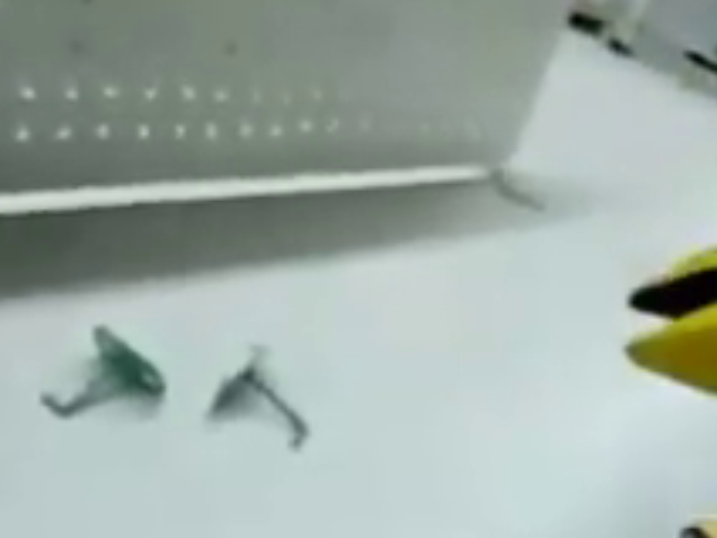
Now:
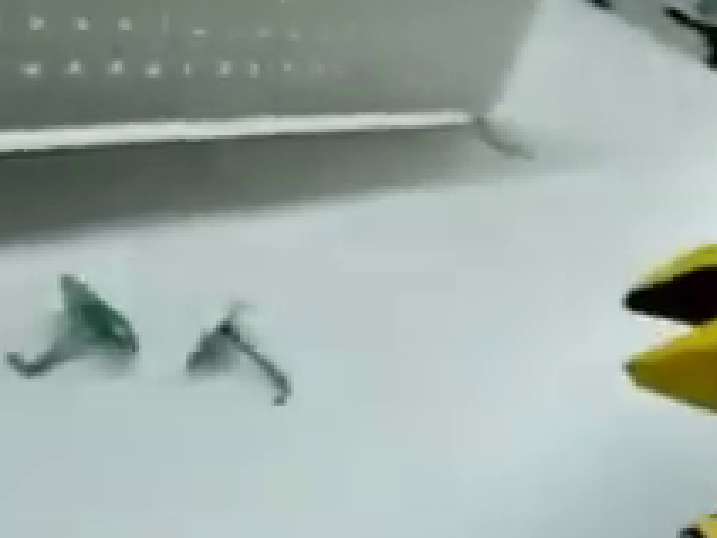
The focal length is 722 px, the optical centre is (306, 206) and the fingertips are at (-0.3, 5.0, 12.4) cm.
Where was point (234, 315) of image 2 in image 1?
[256, 360]
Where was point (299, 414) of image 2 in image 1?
[316, 456]
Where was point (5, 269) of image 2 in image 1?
[38, 318]
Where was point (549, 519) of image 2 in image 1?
out of view
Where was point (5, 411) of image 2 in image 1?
[34, 450]
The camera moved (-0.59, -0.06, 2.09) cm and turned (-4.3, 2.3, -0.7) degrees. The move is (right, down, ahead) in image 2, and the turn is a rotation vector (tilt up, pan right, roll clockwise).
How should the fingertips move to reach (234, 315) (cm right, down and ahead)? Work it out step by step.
In image 1: (256, 360)
Lens distortion: too large to triangulate
Estimated depth ≈ 32.4 cm
Right of the camera = (x - centre x) · depth / focal length = (234 - 306) · 32.4 / 722 = -3.2 cm
Down from the camera = (y - centre y) · depth / focal length = (315 - 206) · 32.4 / 722 = 4.9 cm
Offset = (right, down, depth) - fingertips = (-3.2, 4.9, 32.4) - (-0.3, 5.0, 12.4) = (-2.9, -0.1, 20.0) cm
Is that point where the fingertips would close? no
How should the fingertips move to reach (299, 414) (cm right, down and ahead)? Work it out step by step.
In image 1: (316, 456)
Lens distortion: too large to triangulate
Estimated depth ≈ 28.8 cm
Right of the camera ≈ -0.3 cm
Down from the camera ≈ 8.5 cm
Offset = (right, down, depth) - fingertips = (-0.3, 8.5, 28.8) - (-0.3, 5.0, 12.4) = (0.0, 3.5, 16.4) cm
Is that point where the fingertips would close? no
